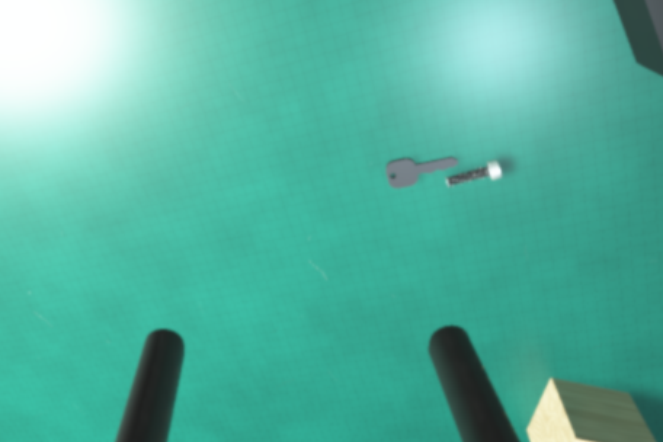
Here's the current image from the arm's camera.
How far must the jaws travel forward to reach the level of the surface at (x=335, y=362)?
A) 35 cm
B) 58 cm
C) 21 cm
C) 21 cm
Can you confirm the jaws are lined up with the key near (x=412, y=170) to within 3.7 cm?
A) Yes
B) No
B) No
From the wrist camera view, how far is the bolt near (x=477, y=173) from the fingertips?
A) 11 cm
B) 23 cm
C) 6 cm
B) 23 cm
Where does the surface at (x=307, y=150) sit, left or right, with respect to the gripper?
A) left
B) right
B) right
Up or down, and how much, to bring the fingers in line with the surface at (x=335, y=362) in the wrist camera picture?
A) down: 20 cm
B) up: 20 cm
A) down: 20 cm
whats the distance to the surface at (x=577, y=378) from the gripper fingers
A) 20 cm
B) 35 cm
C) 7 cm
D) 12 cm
B) 35 cm
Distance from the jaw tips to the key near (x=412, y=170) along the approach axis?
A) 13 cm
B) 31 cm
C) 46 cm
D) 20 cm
D) 20 cm
